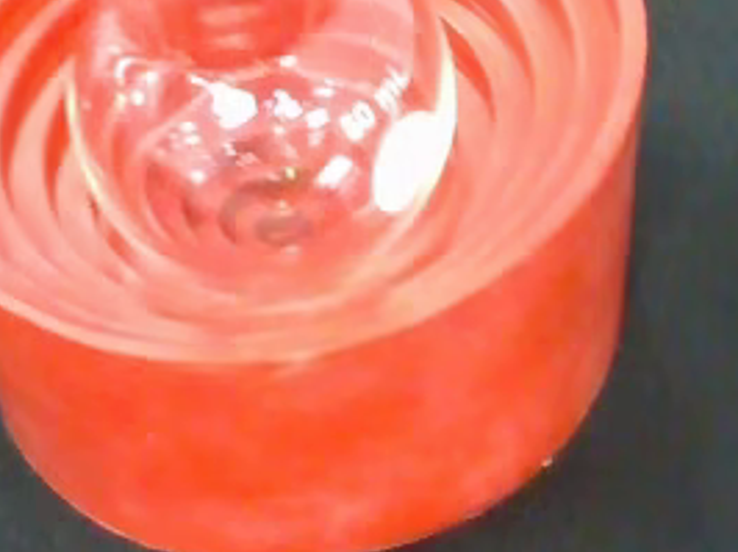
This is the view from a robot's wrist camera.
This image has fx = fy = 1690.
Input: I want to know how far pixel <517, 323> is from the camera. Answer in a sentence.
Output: The depth is 7.8 in.
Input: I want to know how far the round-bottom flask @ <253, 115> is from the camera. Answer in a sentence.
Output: The depth is 7.8 in.
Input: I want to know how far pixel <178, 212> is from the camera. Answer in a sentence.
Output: The depth is 8.0 in.
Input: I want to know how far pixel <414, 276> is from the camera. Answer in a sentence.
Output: The depth is 8.0 in.
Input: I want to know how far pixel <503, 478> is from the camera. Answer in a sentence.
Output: The depth is 8.6 in.
